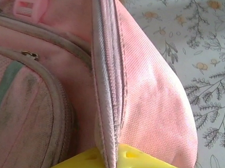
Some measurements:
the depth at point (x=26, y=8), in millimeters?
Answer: 163 millimeters
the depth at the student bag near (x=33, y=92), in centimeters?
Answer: 11.1 centimeters
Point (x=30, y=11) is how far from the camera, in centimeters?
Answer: 16.2 centimeters
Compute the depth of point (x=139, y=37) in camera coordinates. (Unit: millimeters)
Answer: 115 millimeters
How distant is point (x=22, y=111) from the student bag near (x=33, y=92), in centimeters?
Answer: 1.2 centimeters
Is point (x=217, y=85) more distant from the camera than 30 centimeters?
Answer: No
